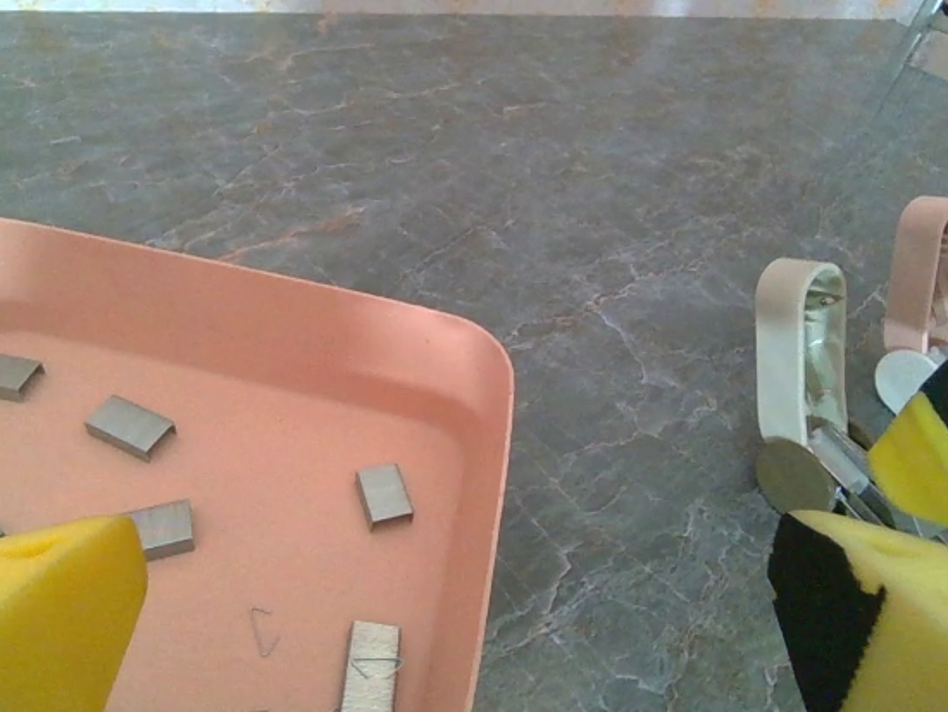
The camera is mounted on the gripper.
Tell me if the tool tip is pointed at the stapler at [800, 385] with no more than 2 inches of miss.
Answer:
No.
What's the horizontal offset of the salmon-pink tray at [490, 385] from the tool tip in this view? Answer in inches.
Answer:
Right by 0.4 inches.
What's the remaining forward stroke to the stapler at [800, 385]? Answer in inches.
Answer:
About 3.9 inches.
The salmon-pink tray at [490, 385]: how far in front of the fingers, along the direction the hand points? Answer in inches.
Answer:
About 3.7 inches.
